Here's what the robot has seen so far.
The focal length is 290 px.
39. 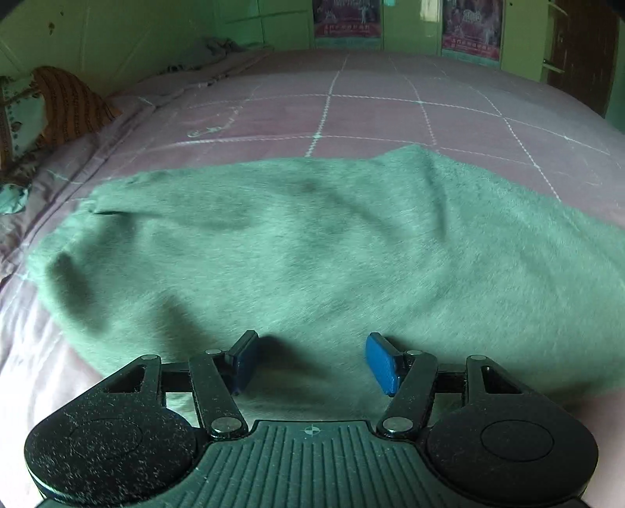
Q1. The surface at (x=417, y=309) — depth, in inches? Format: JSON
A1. {"result_in": 6.0}

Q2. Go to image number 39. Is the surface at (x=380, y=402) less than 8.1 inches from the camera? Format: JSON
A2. {"result": true}

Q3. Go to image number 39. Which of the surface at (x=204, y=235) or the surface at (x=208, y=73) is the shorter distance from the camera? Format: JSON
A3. {"result": "surface at (x=204, y=235)"}

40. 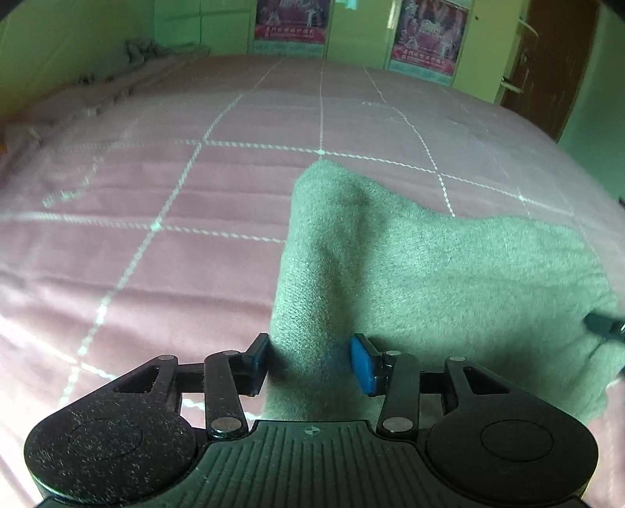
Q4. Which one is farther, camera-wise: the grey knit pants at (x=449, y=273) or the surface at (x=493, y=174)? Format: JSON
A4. {"result": "surface at (x=493, y=174)"}

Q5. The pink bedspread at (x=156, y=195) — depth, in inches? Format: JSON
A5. {"result_in": 11.2}

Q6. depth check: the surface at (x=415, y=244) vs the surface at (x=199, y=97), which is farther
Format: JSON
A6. {"result": "surface at (x=199, y=97)"}

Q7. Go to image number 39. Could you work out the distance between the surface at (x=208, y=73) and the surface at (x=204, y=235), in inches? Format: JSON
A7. {"result_in": 30.9}

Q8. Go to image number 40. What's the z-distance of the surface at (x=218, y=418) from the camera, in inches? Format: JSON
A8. {"result_in": 2.7}

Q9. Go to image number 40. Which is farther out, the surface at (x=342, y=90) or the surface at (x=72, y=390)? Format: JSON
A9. {"result": "surface at (x=342, y=90)"}

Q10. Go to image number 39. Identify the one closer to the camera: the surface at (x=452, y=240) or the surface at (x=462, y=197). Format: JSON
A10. {"result": "surface at (x=452, y=240)"}

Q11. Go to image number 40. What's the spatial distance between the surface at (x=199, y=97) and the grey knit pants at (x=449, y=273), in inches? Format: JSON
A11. {"result_in": 22.9}

